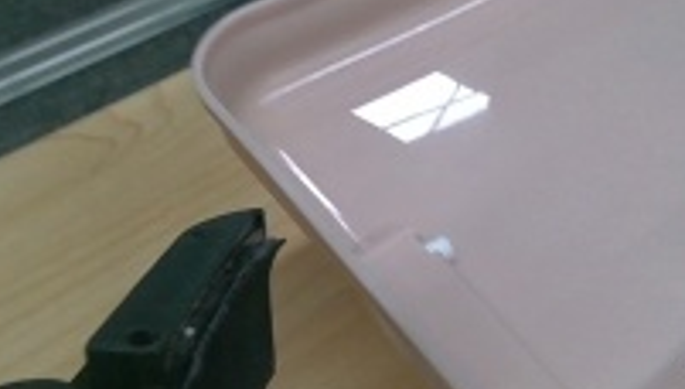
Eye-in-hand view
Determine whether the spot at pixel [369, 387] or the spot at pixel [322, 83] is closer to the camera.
spot at pixel [322, 83]

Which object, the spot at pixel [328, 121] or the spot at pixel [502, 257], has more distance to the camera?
spot at pixel [328, 121]

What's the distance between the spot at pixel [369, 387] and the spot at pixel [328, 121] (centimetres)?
9.6

